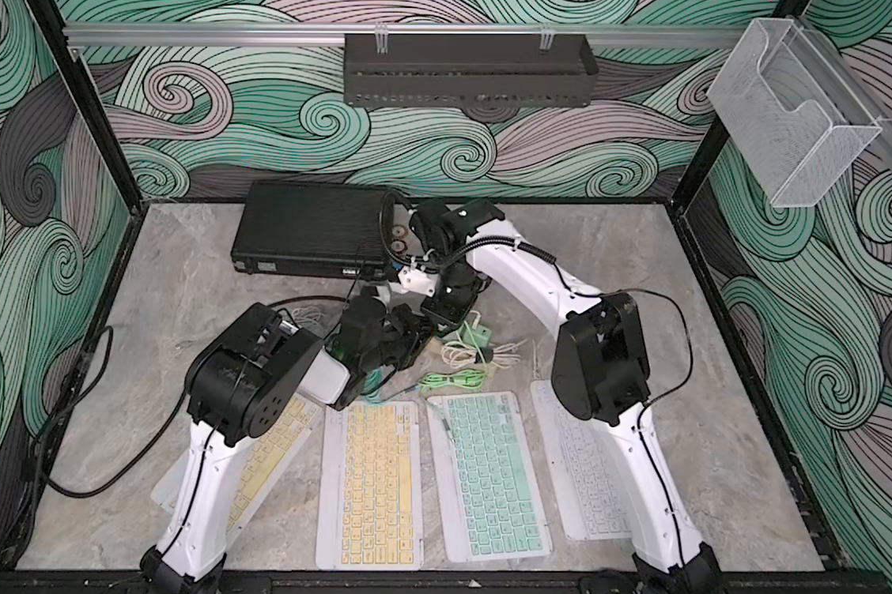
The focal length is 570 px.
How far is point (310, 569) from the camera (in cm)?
78.5
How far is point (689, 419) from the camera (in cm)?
91.9
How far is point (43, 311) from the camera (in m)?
0.961
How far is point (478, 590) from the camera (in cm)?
77.3
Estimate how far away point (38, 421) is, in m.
0.938
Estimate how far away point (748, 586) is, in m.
0.778
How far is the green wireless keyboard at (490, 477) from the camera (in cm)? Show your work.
Physical size ≈ 24.3 cm
Edge pixels: (477, 392), (503, 562)
Apparent size = √((503 − 477)² + (562 − 392)²) = 172 px
Depth = focal length × physical size ÷ apparent size = 570 × 24.3 ÷ 172 = 80.5 cm
